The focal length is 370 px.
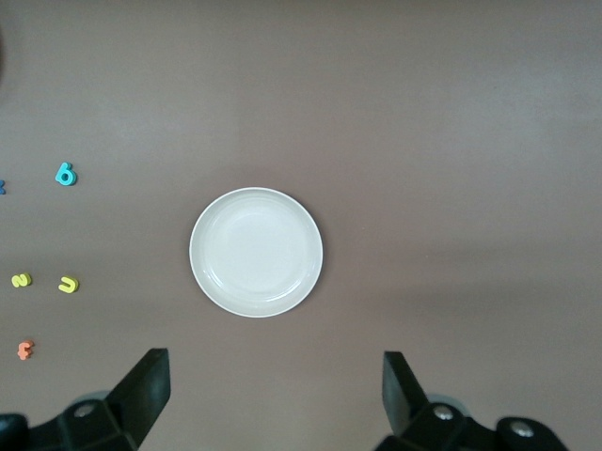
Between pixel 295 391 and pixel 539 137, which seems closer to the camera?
pixel 539 137

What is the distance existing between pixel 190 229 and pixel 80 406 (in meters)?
0.471

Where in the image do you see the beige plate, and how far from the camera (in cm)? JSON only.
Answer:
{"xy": [256, 251], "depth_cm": 56.0}

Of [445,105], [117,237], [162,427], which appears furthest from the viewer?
[162,427]

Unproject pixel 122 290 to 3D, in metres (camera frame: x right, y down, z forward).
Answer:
(-0.289, 0.102, 0.580)

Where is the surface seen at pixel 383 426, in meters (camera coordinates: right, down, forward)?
(0.133, 0.332, 0.602)

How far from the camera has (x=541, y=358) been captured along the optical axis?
578 mm

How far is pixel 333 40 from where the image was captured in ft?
1.692

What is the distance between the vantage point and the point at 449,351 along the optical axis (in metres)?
0.580

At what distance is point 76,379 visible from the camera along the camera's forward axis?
23.81 inches

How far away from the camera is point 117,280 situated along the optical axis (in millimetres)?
578

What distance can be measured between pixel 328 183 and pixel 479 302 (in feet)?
0.987

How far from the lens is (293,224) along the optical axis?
1.800ft

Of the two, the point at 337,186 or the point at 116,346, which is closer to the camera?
the point at 337,186

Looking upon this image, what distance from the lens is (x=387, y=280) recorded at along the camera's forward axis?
56.6cm

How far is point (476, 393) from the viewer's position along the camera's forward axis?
0.589m

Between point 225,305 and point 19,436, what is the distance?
0.469 metres

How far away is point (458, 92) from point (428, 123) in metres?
0.060
